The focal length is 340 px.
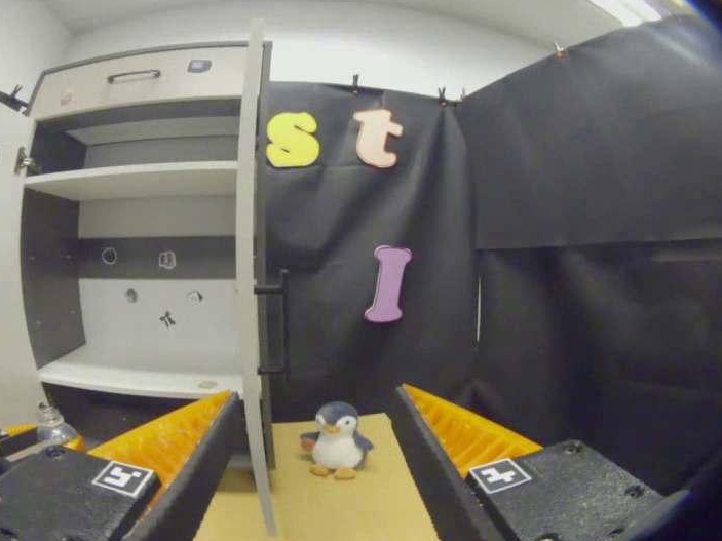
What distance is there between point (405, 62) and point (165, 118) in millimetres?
1119

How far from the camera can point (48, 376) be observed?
15.30 inches

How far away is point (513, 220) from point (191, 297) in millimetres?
1043

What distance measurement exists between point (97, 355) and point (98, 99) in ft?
2.157

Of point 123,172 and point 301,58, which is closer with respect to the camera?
point 123,172

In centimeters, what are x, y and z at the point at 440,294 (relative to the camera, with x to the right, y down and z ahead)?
(29.8, 10.0, 120.3)

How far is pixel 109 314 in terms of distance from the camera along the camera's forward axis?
25.99 inches

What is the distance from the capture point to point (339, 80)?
1078 millimetres

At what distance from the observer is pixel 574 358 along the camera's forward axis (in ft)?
2.771

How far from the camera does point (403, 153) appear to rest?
1144mm

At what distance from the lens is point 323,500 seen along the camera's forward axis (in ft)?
1.935

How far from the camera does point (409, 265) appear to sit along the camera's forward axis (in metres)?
1.169

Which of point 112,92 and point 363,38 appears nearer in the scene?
point 112,92

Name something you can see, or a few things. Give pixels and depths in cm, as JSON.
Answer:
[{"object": "toy penguin", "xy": [336, 438], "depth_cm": 70.4}]

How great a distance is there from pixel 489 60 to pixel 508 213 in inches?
45.27

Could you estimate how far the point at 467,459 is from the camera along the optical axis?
8.8cm

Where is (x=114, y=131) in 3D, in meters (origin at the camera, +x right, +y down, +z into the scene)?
(-0.551, -0.368, 0.529)

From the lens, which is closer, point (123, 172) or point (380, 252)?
point (123, 172)
